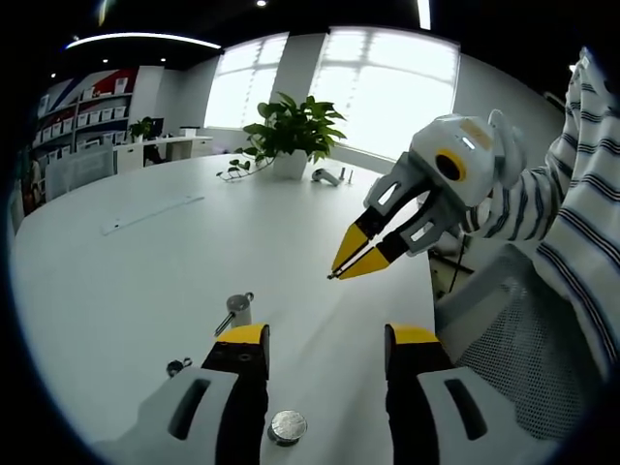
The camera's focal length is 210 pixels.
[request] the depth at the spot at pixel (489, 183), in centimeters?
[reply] The spot at pixel (489, 183) sits about 10.9 centimeters away.
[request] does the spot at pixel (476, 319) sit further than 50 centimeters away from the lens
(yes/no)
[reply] No.
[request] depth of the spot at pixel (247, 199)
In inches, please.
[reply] Looks like 20.5 inches.
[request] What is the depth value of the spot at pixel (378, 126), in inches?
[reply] 81.3 inches or so.
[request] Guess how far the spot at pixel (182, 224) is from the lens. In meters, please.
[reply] About 0.336 meters from the camera.
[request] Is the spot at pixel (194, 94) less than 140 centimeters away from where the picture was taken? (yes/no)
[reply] No.
